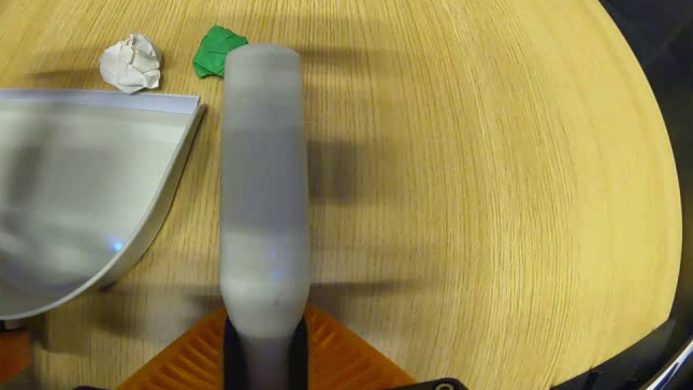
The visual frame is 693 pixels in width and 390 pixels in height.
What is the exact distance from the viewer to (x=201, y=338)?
111 millimetres

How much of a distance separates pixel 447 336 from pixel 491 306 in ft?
0.12

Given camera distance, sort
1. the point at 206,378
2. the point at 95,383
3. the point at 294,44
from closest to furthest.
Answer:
1. the point at 206,378
2. the point at 95,383
3. the point at 294,44

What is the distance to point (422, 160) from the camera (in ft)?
0.66

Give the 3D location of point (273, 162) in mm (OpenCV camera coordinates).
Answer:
(-25, -13, 117)

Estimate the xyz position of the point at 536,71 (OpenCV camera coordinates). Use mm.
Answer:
(172, -109, 247)

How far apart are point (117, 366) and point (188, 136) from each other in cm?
16.0

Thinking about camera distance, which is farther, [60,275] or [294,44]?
[294,44]

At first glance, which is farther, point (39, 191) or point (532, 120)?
point (532, 120)

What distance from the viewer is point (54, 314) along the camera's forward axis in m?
0.14

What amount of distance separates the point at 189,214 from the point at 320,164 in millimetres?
79

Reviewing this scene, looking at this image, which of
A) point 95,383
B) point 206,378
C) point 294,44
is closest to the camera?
point 206,378

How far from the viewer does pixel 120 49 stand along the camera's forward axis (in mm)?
154

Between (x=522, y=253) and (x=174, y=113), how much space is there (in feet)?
0.79

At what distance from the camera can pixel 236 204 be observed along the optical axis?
11.3cm

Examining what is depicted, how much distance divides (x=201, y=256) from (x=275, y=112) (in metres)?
0.10

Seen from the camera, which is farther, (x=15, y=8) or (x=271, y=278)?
(x=15, y=8)

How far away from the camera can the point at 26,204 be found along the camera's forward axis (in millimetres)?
146

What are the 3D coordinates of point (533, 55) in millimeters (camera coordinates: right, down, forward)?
(177, -128, 251)

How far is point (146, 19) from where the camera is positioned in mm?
189

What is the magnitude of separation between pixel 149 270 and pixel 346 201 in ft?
0.38

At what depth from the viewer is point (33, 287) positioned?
0.14 meters

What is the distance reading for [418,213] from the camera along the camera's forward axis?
0.20 m
